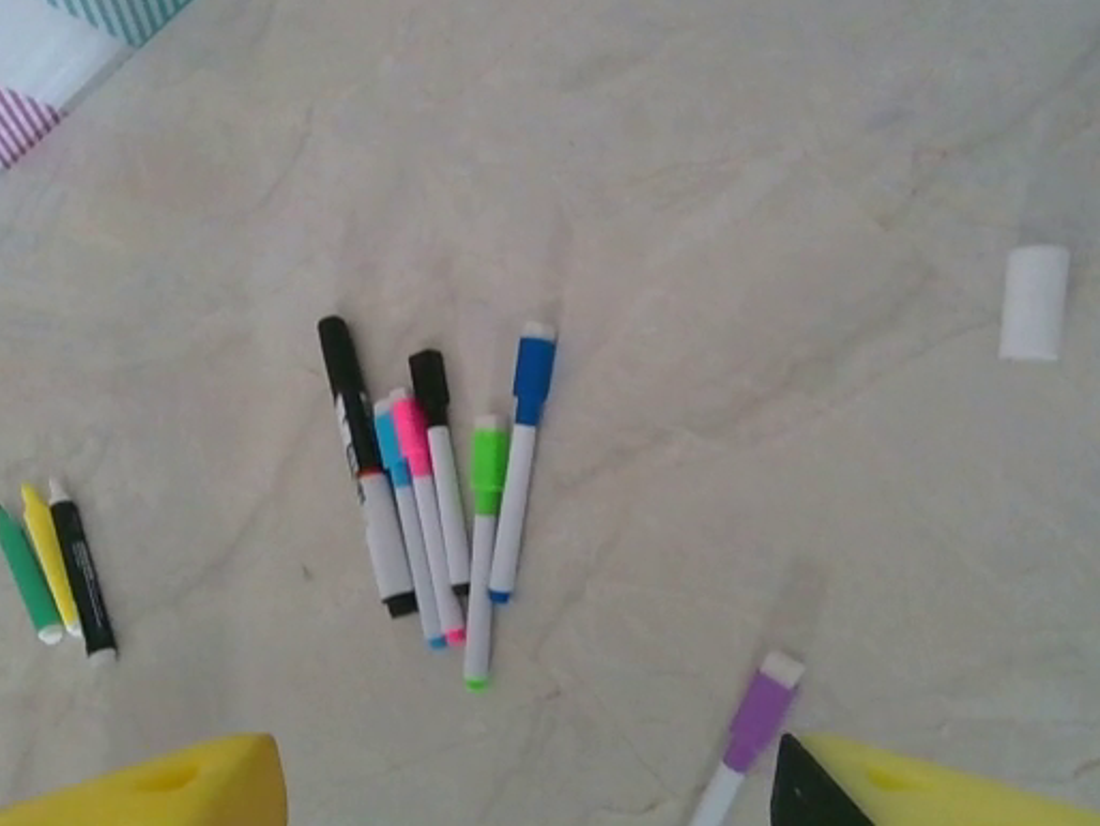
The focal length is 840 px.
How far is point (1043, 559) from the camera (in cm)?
24.0
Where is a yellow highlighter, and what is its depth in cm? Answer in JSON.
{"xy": [39, 521], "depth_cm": 55.1}
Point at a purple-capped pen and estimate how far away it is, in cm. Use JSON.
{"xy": [762, 713], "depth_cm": 27.5}
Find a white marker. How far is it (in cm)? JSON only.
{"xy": [538, 339], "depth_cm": 33.2}
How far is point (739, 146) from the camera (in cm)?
29.9
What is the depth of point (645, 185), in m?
0.320
